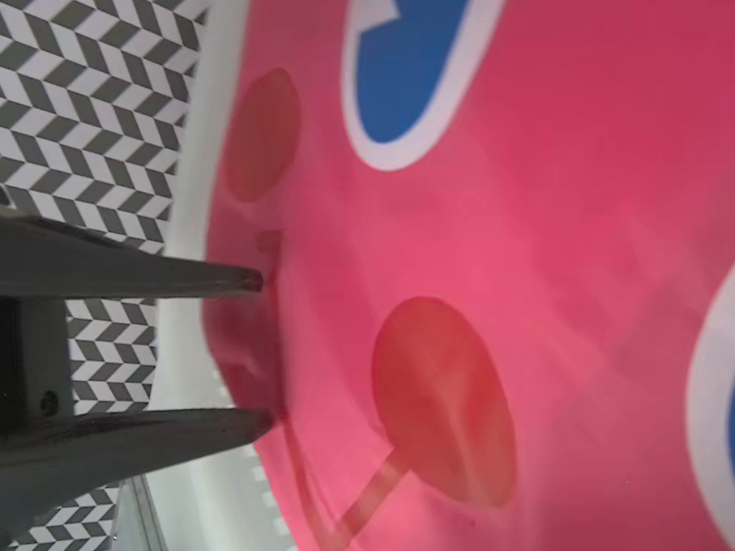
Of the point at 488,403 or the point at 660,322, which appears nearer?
the point at 660,322

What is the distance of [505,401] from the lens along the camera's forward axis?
97 mm

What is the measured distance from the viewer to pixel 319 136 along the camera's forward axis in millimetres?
144

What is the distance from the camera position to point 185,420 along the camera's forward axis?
0.141m

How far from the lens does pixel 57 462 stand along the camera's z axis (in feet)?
0.402

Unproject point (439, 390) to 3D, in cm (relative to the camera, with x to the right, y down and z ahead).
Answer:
(1.5, 2.2, 11.0)

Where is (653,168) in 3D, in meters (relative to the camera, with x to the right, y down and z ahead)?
(0.038, -0.013, 0.075)

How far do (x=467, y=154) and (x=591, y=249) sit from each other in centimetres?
3.0

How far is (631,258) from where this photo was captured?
7.7 centimetres

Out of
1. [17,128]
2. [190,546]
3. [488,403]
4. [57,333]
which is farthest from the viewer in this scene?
[17,128]

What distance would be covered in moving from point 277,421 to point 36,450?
0.060 meters

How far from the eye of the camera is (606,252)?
8.0 cm

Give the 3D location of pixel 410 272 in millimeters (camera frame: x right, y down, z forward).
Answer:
(9, 0, 114)

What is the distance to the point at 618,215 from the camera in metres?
0.078

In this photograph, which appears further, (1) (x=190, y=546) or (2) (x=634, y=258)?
(1) (x=190, y=546)

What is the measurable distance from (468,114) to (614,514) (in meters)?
0.068

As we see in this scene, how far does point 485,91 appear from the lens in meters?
0.098

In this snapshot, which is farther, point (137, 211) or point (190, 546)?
point (137, 211)

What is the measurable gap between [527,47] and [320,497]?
4.21 inches

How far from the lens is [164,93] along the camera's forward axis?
541 millimetres

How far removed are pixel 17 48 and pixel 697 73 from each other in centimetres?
54.7

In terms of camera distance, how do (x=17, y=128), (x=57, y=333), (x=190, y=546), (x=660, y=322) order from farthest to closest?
(x=17, y=128)
(x=190, y=546)
(x=57, y=333)
(x=660, y=322)

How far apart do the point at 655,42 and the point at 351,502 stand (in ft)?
0.347
